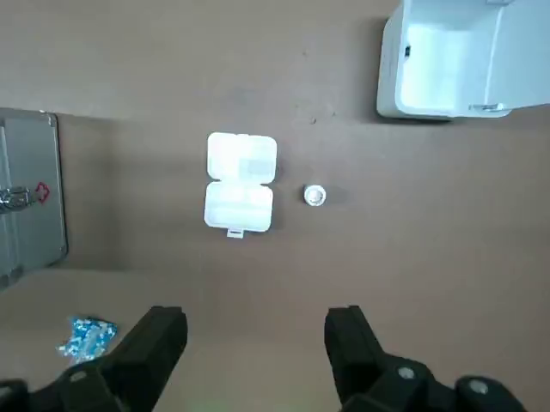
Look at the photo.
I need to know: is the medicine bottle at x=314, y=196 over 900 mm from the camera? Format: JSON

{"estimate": false}

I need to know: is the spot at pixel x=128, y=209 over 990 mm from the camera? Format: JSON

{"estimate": false}

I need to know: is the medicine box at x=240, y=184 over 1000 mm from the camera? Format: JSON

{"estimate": false}

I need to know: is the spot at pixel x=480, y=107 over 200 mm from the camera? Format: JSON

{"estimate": true}

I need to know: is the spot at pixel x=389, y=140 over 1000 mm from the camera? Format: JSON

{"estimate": false}

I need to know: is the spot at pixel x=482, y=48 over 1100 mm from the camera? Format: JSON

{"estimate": false}

